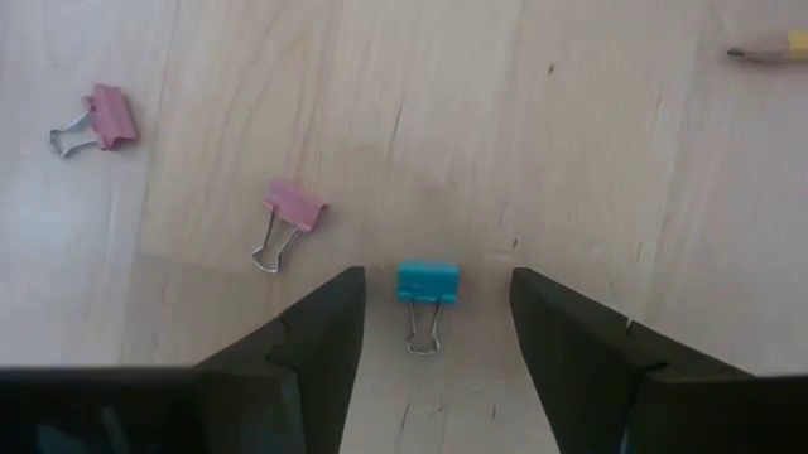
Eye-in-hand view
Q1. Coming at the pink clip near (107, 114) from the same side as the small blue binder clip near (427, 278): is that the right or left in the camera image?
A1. right

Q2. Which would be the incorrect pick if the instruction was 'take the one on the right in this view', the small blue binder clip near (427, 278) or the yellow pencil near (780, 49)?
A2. the small blue binder clip

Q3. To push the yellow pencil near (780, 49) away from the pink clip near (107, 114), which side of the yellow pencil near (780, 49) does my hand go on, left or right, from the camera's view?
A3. left

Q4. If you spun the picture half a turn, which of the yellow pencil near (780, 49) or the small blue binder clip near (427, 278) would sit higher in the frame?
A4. the small blue binder clip

